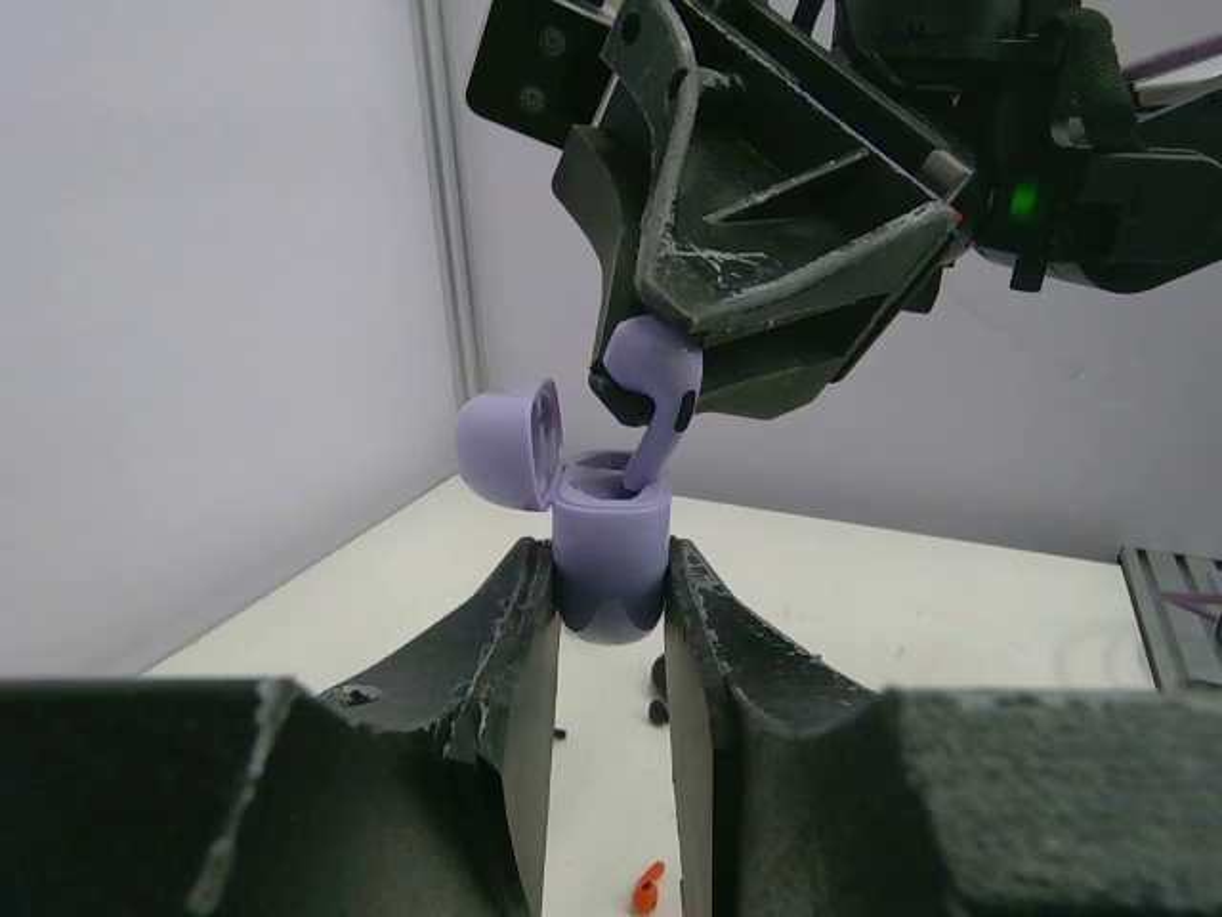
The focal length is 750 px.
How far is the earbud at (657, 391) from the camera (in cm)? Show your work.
Actual size ≈ 2.4 cm
Edge pixels: (646, 315), (668, 458)
Size in pixels = sqrt((668 - 646)^2 + (458 - 315)^2) = 145 px
Depth = focal length * actual size / size in pixels = 750 * 2.4 / 145 = 12.4 cm
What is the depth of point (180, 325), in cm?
59.5
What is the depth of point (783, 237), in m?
0.150
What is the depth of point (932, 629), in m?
0.592
